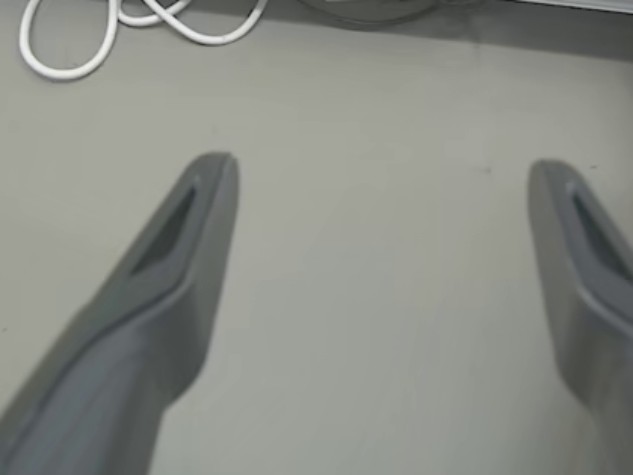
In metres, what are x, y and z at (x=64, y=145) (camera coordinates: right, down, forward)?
(-0.176, -0.065, 0.532)

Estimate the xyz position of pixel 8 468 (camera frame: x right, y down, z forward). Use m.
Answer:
(-0.026, 0.019, 0.068)

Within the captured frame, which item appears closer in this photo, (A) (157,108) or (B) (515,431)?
(B) (515,431)

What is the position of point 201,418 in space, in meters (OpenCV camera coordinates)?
(-0.060, 0.094, 0.413)

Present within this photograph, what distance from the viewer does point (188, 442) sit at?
1.330ft

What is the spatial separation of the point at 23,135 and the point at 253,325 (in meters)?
0.23

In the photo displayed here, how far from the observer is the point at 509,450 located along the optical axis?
396 mm

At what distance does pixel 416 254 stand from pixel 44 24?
37.1 cm

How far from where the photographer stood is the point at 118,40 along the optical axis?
1.971 feet

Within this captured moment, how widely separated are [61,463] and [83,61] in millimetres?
562

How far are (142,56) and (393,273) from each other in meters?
0.28

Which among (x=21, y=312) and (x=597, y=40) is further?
(x=597, y=40)

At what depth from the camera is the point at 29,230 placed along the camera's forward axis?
489 millimetres

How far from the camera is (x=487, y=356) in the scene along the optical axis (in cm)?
42.8

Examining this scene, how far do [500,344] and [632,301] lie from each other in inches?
14.37

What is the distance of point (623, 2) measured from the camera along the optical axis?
51.3 cm

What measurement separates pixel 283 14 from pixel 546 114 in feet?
0.78

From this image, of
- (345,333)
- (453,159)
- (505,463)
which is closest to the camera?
(505,463)

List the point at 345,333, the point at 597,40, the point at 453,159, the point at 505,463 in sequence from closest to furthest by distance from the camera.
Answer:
the point at 505,463
the point at 345,333
the point at 453,159
the point at 597,40

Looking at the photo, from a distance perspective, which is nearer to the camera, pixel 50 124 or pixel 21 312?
pixel 21 312

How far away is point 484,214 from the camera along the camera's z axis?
488 millimetres

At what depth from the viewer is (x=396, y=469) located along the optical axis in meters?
0.39

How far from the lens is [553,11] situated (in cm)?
61.7
